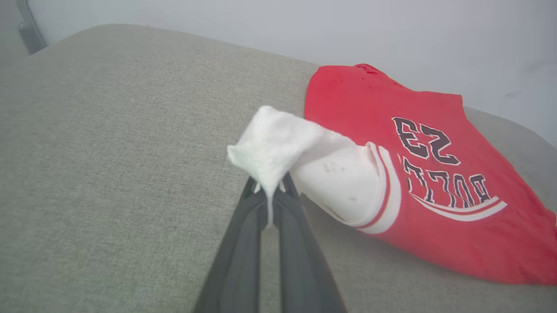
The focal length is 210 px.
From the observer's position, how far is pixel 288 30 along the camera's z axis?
54.8 centimetres

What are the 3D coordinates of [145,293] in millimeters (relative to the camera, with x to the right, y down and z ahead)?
(-86, 96, 136)

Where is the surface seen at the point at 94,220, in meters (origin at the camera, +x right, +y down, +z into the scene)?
(-0.135, 0.053, 0.153)

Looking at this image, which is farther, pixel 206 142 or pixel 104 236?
pixel 206 142

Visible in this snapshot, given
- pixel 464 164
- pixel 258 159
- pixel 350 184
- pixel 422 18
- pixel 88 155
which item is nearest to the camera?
pixel 258 159

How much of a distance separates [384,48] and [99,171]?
0.661 meters

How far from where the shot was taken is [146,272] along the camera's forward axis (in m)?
0.143

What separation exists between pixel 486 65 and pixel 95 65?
35.88 inches

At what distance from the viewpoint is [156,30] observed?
1.308 feet

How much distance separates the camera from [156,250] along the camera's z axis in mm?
151

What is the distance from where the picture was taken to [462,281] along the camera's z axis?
185mm

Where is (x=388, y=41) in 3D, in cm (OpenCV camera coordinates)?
(29.8, -29.0, 55.3)

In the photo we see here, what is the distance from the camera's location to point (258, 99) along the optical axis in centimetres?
28.3

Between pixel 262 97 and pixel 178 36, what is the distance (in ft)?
0.786

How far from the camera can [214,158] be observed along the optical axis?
20.5 centimetres

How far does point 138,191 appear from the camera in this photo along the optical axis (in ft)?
0.566

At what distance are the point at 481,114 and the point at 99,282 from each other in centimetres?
68.5

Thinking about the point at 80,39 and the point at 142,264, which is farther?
the point at 80,39

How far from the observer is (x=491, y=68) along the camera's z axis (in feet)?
1.915

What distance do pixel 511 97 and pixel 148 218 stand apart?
3.302ft

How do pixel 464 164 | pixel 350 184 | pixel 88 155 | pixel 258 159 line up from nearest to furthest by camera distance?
pixel 258 159 < pixel 350 184 < pixel 88 155 < pixel 464 164

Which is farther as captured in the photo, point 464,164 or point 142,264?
point 464,164

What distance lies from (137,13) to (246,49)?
1.197ft
